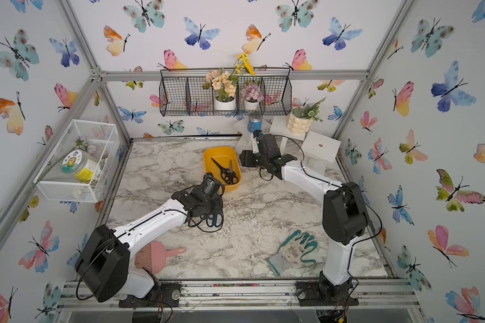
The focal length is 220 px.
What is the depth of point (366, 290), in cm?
78.2
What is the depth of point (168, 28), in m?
0.84
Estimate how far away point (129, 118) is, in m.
1.17
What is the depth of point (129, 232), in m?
0.46
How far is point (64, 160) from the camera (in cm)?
66.6
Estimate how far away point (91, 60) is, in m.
0.89
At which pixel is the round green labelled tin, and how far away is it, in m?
(77, 163), 0.645 m
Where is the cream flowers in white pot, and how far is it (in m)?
(224, 85), 0.823 m
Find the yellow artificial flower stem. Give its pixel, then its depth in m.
(243, 62), 0.833 m
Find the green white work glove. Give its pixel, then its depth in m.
(290, 254), 0.828 m
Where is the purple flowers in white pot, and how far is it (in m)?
(251, 94), 0.900 m
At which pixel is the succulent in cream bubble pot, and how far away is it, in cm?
(300, 118), 87.8 cm
